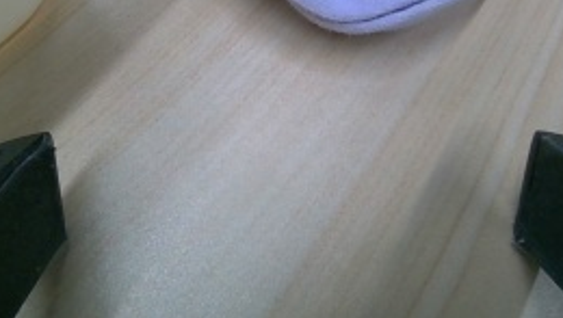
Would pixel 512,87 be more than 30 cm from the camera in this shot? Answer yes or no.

No.

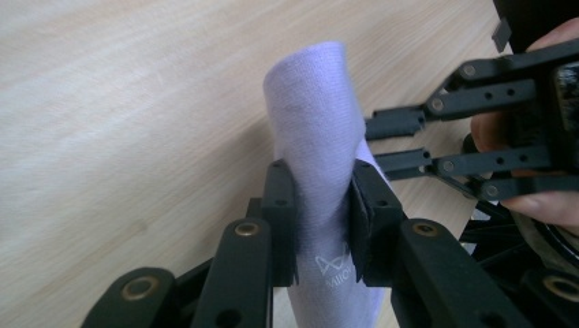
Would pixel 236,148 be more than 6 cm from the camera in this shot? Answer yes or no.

Yes.

